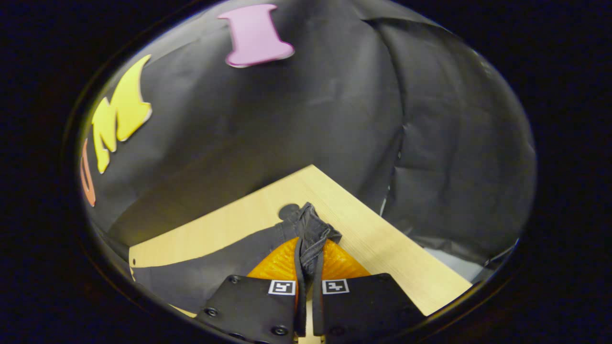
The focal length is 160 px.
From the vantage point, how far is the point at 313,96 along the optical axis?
364 millimetres

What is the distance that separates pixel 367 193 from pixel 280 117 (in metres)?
0.508

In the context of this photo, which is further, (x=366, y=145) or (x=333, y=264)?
(x=366, y=145)

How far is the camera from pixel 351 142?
46.8 centimetres

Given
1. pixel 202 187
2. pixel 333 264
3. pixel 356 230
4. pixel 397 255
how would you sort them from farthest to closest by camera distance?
pixel 202 187 → pixel 356 230 → pixel 397 255 → pixel 333 264

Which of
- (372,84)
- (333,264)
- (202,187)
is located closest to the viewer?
(333,264)

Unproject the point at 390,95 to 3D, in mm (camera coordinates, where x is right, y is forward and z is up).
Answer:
(312, 446, 342)

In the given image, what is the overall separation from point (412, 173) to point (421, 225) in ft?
1.392

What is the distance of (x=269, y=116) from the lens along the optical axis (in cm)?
33.5

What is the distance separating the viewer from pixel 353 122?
0.444m

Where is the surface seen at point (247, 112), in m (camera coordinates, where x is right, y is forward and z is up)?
(-0.132, 0.301, 0.160)

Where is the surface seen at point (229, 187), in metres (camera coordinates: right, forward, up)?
(-0.198, 0.361, -0.033)

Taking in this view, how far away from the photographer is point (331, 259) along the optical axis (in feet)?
0.313

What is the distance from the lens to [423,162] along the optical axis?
1.756 feet

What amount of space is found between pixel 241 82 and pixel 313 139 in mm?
257

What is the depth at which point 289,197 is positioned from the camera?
36.1 centimetres

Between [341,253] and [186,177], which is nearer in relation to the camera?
[341,253]

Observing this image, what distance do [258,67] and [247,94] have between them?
0.086 m

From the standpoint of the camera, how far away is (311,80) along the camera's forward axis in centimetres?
34.1

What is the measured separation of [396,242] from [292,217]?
0.196 meters

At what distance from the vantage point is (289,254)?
10.4 cm

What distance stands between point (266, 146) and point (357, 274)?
354mm

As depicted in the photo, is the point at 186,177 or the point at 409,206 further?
the point at 409,206
